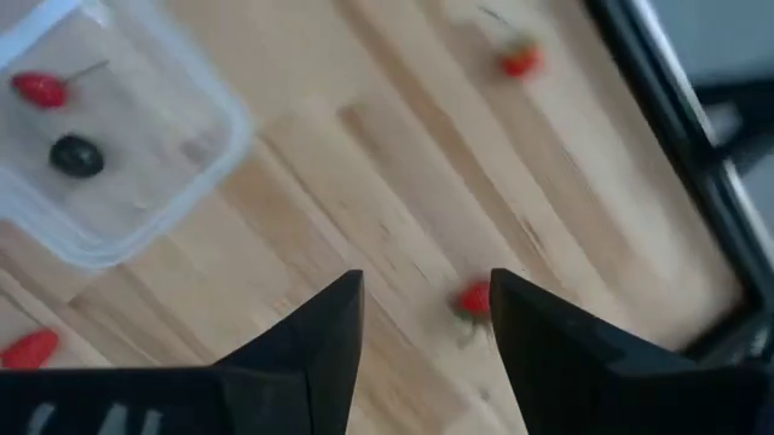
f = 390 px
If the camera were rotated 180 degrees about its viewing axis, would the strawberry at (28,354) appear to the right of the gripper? Yes
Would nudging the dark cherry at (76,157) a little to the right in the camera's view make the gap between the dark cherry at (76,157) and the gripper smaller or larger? Smaller
